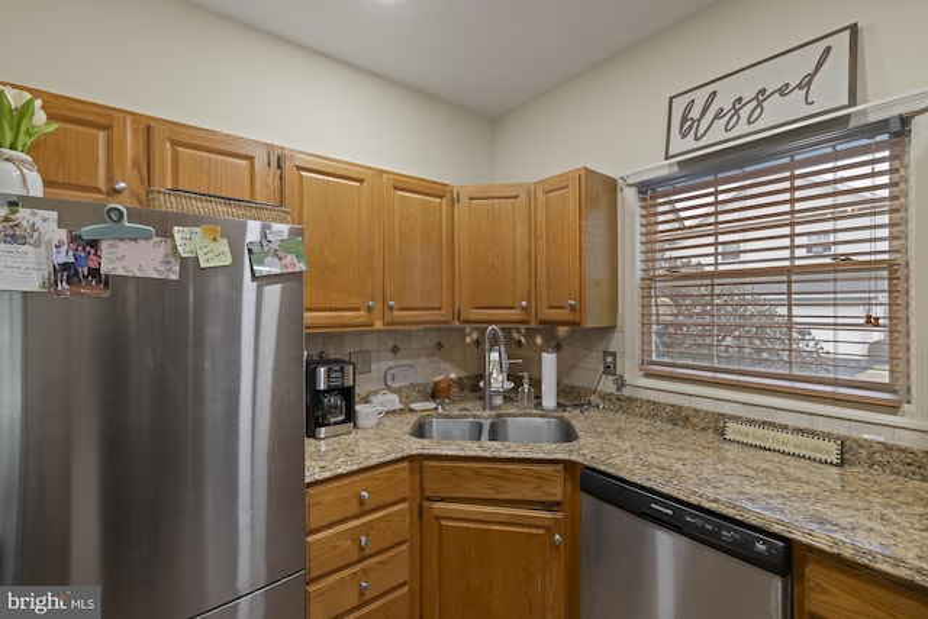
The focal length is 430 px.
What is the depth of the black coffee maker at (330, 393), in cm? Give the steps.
Edge pixels: (331, 357), (330, 437)
Physical span ≈ 33.7 cm
Apparent span = √((331 − 330)² + (437 − 357)²) = 80 px
Distance from the camera = focal length × physical span ÷ apparent span = 430 × 33.7 ÷ 80 = 181.1 cm
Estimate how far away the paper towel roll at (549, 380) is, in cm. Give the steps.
Edge pixels: (549, 350), (549, 410)
Physical span ≈ 31.2 cm
Apparent span = 410 − 350 = 60 px
Distance from the camera = focal length × physical span ÷ apparent span = 430 × 31.2 ÷ 60 = 223.6 cm
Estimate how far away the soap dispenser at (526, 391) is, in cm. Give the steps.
Edge pixels: (525, 371), (525, 406)
Physical span ≈ 19.0 cm
Apparent span = 406 − 371 = 35 px
Distance from the camera = focal length × physical span ÷ apparent span = 430 × 19.0 ÷ 35 = 233.4 cm
